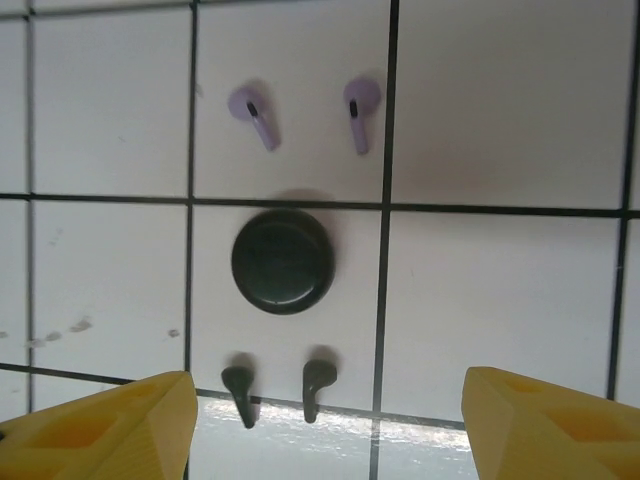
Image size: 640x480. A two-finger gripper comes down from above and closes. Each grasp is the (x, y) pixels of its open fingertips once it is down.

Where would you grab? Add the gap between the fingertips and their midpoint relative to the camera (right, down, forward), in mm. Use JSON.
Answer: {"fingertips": [[329, 129], [390, 116]], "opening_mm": 28, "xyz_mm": [18, -56, 181]}

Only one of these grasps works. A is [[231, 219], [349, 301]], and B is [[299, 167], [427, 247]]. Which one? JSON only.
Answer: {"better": "A", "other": "misses"}

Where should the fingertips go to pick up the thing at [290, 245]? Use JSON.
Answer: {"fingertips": [[265, 189], [308, 332]]}

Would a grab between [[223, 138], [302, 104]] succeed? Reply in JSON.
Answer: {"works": true}

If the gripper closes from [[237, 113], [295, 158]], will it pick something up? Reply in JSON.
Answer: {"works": false, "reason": "slips"}

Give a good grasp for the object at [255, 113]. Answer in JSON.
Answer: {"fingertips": [[215, 141], [313, 106]]}

